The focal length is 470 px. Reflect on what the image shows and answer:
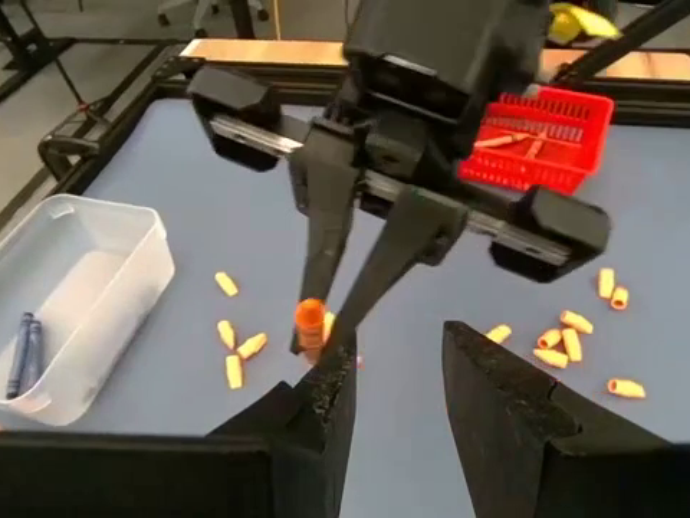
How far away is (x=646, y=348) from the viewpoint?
1.169 ft

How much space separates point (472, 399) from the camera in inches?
3.31

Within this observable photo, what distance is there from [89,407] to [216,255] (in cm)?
17.0

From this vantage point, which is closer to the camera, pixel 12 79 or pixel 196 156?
pixel 196 156

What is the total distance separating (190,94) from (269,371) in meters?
0.235

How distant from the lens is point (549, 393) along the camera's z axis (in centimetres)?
7.0

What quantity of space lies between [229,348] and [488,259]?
0.242m

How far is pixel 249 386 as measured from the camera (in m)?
0.364

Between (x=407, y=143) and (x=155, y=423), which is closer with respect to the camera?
(x=407, y=143)

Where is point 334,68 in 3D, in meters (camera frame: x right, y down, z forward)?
(-0.015, -0.262, 0.641)

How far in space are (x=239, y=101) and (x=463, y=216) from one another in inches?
4.07

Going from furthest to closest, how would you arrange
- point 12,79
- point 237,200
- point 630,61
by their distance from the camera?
point 12,79 → point 630,61 → point 237,200

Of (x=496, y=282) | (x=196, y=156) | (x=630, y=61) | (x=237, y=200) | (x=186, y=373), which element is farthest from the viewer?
(x=630, y=61)

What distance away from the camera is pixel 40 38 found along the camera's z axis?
2.655 metres

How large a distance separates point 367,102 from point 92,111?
250.1cm

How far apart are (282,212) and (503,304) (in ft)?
0.778

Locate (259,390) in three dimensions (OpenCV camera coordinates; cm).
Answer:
(-6.7, 10.2, 36.1)

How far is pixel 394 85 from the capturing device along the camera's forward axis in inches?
6.77

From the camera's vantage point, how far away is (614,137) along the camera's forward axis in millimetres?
516

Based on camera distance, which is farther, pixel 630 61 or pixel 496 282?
pixel 630 61

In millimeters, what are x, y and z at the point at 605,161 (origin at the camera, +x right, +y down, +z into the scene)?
(277, -103, 492)

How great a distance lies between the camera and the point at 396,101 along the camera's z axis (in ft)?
0.613

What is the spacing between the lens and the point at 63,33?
2907 mm
